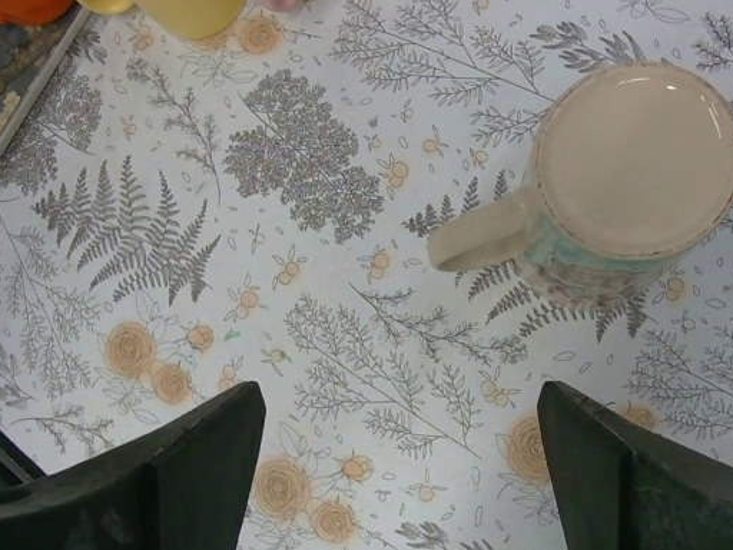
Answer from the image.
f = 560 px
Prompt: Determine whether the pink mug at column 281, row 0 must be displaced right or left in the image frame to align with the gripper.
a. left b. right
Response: b. right

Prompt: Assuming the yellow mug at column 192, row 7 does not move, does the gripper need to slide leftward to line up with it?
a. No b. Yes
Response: b. Yes

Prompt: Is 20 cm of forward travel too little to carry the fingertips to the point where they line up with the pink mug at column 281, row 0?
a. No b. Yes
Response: b. Yes

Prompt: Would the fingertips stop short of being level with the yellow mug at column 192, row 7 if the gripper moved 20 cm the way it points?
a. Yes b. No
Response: a. Yes

